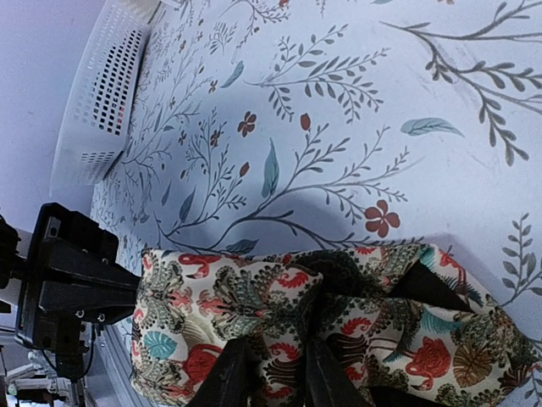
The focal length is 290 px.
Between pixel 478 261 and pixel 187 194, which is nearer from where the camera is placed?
pixel 478 261

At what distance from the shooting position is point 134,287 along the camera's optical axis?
0.144 metres

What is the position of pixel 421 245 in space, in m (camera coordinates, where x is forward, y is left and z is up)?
(0.090, -0.051, -0.015)

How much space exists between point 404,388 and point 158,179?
262 mm

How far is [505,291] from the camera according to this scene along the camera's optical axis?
2.64 inches

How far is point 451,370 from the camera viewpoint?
6.7cm

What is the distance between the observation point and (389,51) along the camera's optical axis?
10.7 centimetres

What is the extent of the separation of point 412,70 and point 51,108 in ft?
2.445

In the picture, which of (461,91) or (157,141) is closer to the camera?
(461,91)

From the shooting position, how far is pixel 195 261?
0.324ft

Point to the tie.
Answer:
(254, 297)

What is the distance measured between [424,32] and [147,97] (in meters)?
0.355

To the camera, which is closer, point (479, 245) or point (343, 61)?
point (479, 245)

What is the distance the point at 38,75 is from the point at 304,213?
73.8 centimetres

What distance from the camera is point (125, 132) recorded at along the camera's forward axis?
0.384m

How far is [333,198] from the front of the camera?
0.400 feet

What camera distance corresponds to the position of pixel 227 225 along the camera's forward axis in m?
0.175

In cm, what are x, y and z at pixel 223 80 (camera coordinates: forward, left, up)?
(20.4, 3.7, 9.2)
